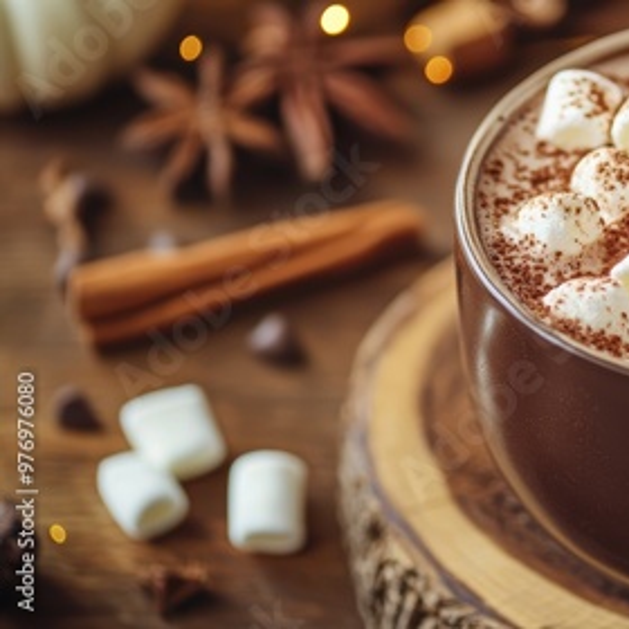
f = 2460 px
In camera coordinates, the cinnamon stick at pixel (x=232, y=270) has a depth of 21 inches.
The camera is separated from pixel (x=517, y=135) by 16 inches.
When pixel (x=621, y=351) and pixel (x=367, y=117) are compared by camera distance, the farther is pixel (x=367, y=117).
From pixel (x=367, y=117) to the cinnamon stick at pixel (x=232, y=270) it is 2 inches.
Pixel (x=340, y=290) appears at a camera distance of 21 inches.
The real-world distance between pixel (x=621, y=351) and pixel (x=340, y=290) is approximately 6 inches.
